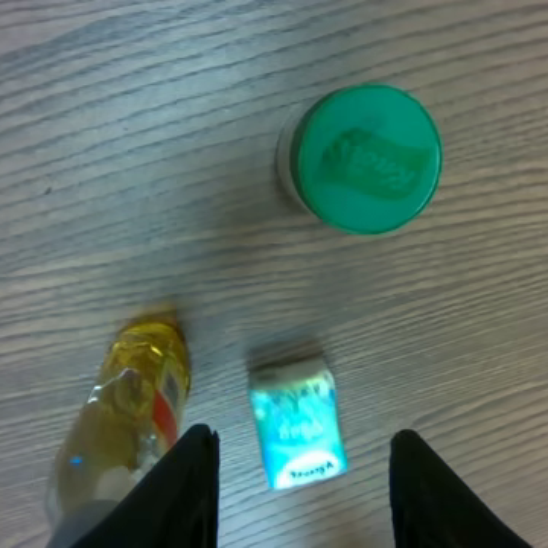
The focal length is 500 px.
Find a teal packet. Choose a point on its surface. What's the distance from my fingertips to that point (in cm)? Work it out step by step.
Where the fingertips would meet: pixel (317, 453), depth ~ 9.5 cm
Teal packet: pixel (289, 388), depth ~ 30.0 cm
Forward = object depth - fingertip depth = 30.0 - 9.5 = 20.5 cm
Right of the fingertips ~ -1.7 cm
Down from the fingertips ~ 3.6 cm
Straight-line distance = sqrt(forward**2 + right**2 + down**2) = sqrt(20.5**2 + (-1.7)**2 + 3.6**2) = 20.9 cm
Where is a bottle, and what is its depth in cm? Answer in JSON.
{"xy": [121, 436], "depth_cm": 19.5}
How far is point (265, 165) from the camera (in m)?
0.290
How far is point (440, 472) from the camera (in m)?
0.074
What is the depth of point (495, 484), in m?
0.382
